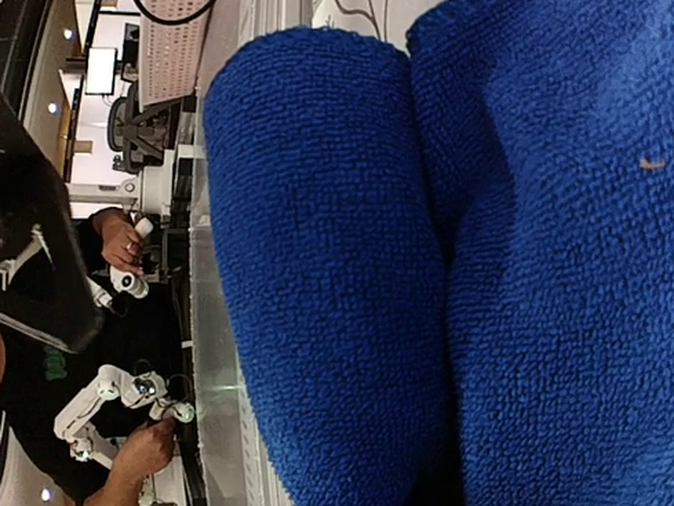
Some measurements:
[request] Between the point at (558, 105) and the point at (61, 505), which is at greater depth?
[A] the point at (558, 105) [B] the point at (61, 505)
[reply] B
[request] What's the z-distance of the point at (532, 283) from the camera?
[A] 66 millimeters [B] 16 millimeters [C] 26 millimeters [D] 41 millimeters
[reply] A
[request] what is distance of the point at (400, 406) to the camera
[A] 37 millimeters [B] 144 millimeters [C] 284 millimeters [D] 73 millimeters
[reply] D
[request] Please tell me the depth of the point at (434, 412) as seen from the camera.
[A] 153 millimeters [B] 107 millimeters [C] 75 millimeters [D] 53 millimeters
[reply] C
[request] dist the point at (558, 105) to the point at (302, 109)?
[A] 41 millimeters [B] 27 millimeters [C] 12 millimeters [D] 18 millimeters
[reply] A
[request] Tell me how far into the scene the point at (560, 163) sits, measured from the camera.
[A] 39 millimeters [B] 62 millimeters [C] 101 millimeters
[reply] B
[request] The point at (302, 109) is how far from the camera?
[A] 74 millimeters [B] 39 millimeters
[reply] A
